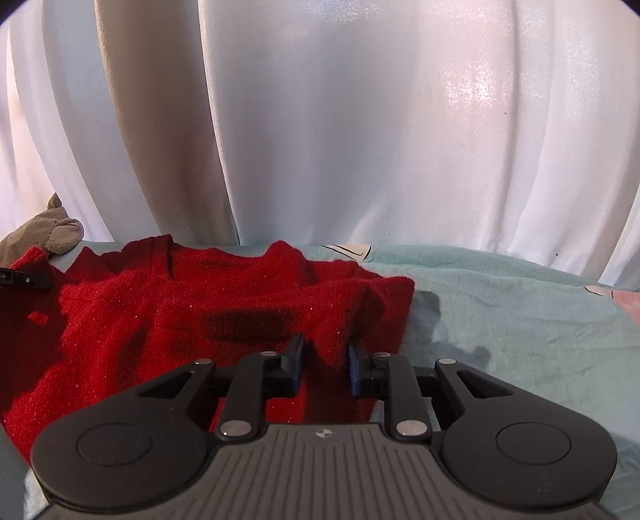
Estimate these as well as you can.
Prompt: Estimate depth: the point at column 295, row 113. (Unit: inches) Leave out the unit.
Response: 10.6

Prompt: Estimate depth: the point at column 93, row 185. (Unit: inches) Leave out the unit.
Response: 15.7

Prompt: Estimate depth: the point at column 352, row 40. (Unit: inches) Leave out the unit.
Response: 8.3

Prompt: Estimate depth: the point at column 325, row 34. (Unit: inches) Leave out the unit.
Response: 8.3

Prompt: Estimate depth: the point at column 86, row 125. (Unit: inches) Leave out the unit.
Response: 12.3

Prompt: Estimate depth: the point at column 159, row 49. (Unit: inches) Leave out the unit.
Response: 9.1

